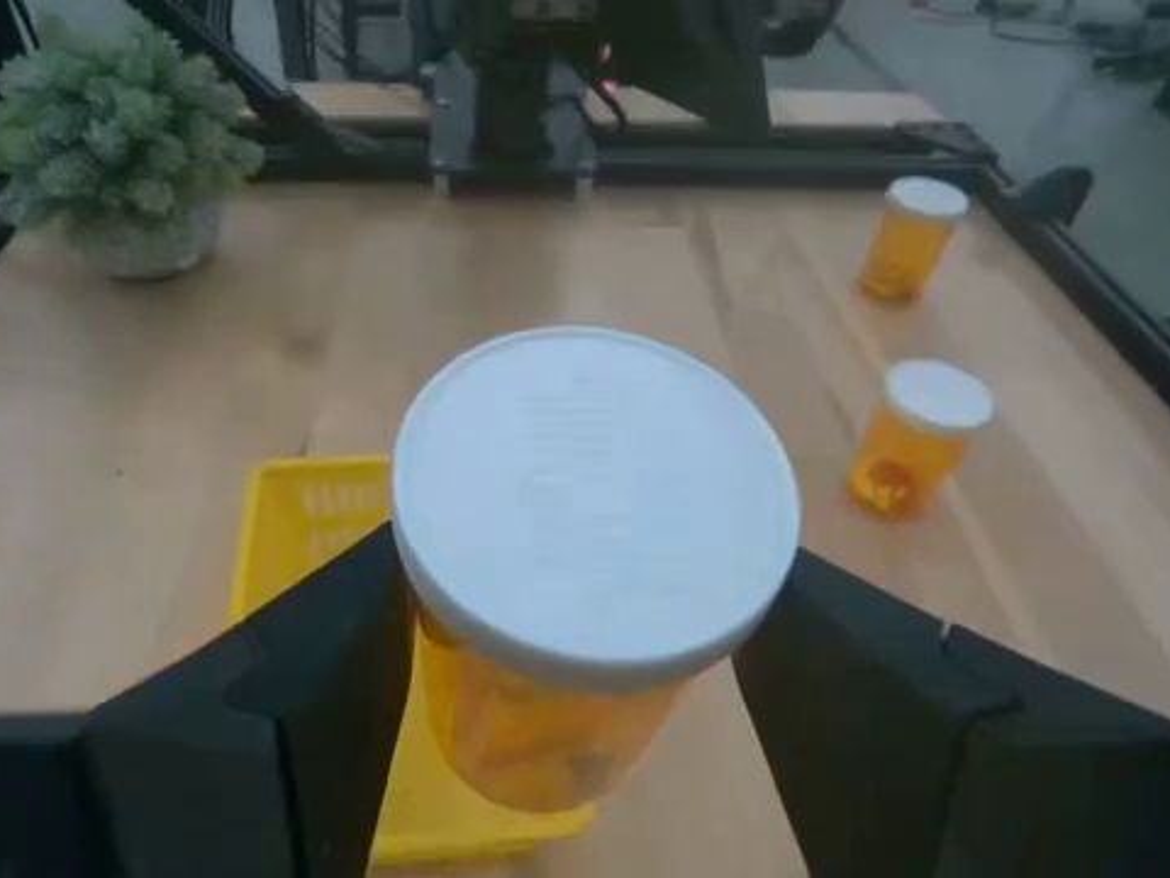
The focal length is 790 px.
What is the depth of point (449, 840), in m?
0.231
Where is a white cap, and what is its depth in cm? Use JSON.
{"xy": [593, 498], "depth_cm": 8.2}
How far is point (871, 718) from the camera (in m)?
0.070
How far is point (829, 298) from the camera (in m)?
0.502
